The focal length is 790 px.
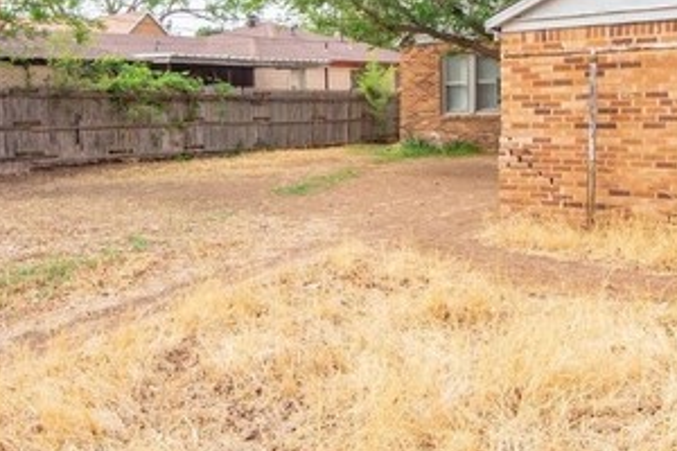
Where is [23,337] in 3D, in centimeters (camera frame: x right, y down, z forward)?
(-194, 67, 503)

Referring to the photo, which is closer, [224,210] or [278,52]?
[224,210]

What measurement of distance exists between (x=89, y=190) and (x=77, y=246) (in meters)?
5.05

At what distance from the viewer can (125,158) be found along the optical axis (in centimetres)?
1711

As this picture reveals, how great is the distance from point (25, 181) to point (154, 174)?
2.26m

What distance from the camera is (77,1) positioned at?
1428 centimetres

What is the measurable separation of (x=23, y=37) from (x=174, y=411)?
43.6 ft

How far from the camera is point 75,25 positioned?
548 inches

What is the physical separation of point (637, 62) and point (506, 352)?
4317 millimetres

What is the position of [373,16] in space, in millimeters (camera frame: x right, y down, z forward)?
(591, -3548, 13023)

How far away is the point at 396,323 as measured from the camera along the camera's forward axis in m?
4.88

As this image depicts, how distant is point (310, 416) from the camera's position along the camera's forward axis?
3616 millimetres

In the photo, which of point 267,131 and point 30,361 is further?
point 267,131

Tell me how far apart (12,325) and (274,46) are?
23.3 metres

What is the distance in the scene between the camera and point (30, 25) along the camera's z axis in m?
13.9

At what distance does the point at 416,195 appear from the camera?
1145 centimetres

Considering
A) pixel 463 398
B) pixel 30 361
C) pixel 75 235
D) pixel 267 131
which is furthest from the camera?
pixel 267 131

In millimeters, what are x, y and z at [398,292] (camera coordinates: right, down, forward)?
(428, 459, 5726)

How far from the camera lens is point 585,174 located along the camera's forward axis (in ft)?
25.4

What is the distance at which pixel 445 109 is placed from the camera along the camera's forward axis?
1899 cm

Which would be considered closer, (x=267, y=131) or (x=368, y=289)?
(x=368, y=289)

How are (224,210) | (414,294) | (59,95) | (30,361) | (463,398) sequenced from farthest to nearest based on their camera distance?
1. (59,95)
2. (224,210)
3. (414,294)
4. (30,361)
5. (463,398)

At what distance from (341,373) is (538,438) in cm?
114
